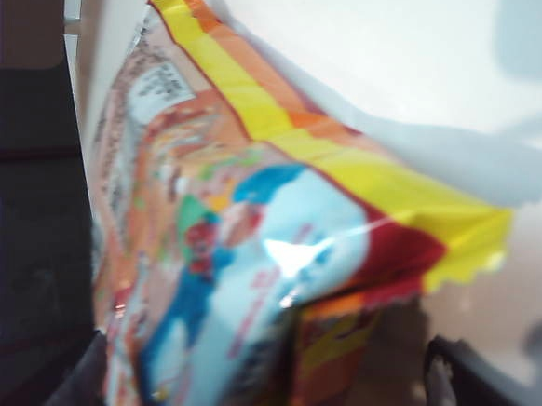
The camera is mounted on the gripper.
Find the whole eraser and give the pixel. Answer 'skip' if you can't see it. skip
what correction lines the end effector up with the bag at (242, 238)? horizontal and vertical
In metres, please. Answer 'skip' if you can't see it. left: 0.001, up: 0.036
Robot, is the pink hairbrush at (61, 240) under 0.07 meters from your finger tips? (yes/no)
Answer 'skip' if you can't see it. skip
